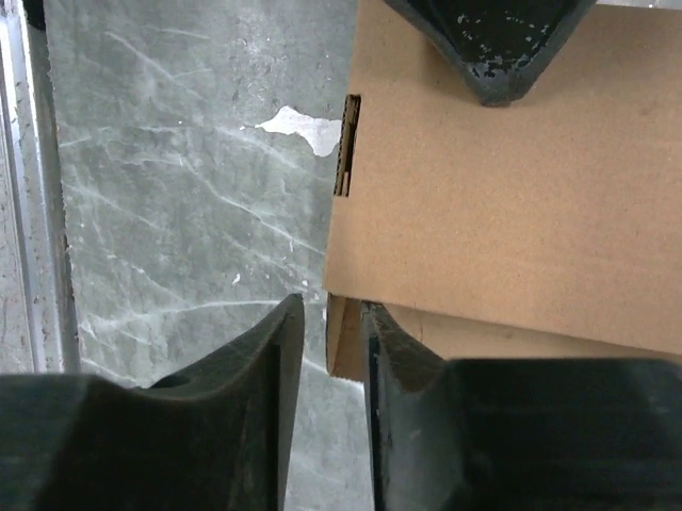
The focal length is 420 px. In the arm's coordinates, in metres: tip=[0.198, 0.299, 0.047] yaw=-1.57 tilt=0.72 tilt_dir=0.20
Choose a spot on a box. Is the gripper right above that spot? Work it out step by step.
Box: pixel (515, 231)
Spot straight below the gripper: (356, 275)
Error right in the picture ≈ 0.054 m
Error up in the picture ≈ 0.027 m
Picture right, in the arm's axes = (cos(yaw), sin(yaw)) = (cos(-1.57), sin(-1.57)) = (0.001, -1.000)
Picture up, in the arm's axes = (-sin(yaw), cos(yaw)) = (1.000, 0.001)
Move = error right × picture right + error up × picture up = 0.054 × (0.001, -1.000) + 0.027 × (1.000, 0.001) = (0.027, -0.054) m
Goal = tip + move = (0.198, 0.299) + (0.027, -0.054) = (0.225, 0.245) m
Distance to move = √(0.027² + (-0.054)²) = 0.060 m
Lined up (within 0.02 m)? 0.060 ≥ 0.02, so no
